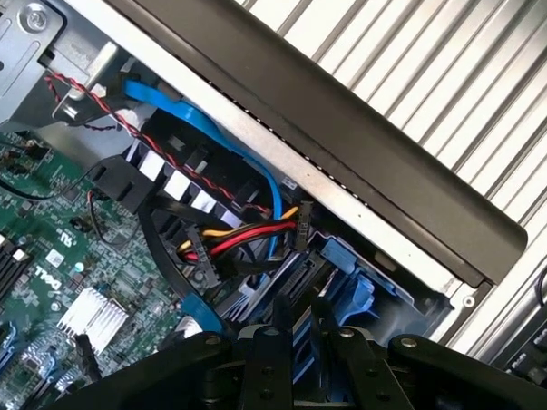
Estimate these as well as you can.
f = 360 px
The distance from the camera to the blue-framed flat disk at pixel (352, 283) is 20 cm.
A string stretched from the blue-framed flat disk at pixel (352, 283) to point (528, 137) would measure 26 cm.
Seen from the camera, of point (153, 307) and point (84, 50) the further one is point (153, 307).
